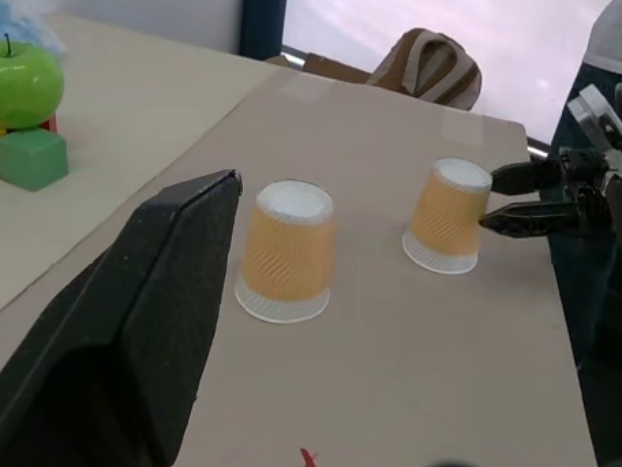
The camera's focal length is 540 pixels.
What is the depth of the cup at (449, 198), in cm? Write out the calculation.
Real span ≈ 10.1 cm
Edges: (435, 272), (457, 158)
Span in the image = √((457 − 435)² + (272 − 158)²) = 116 px
Depth = focal length × real span / span in the image = 540 × 10.1 / 116 = 47.0 cm
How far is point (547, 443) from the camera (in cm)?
32.9
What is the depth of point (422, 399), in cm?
34.2
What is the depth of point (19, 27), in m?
0.67
